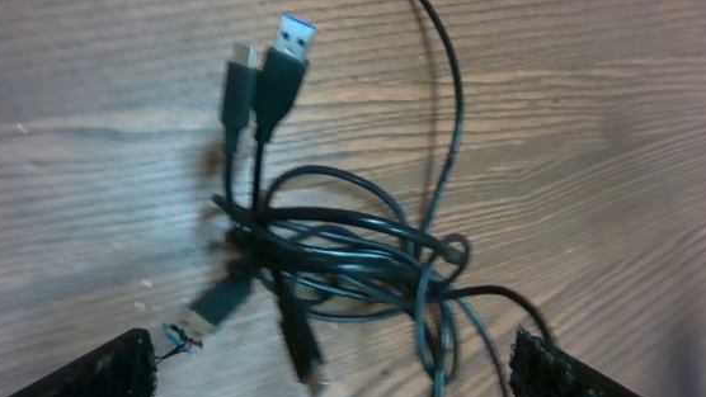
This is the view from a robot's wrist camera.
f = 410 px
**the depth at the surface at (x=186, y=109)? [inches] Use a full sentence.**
The surface at (x=186, y=109) sits 8.3 in from the camera.

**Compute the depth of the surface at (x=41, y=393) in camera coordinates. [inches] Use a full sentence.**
From the viewpoint of this photo, the surface at (x=41, y=393) is 2.4 in away.

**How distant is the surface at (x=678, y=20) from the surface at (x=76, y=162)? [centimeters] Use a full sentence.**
The distance of the surface at (x=76, y=162) from the surface at (x=678, y=20) is about 54.8 cm.

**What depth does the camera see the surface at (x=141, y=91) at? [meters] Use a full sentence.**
The surface at (x=141, y=91) lies at roughly 0.204 m from the camera.

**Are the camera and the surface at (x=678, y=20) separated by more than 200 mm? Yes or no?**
Yes.

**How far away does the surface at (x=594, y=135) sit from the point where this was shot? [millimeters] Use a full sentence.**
The distance from the camera to the surface at (x=594, y=135) is 347 mm.

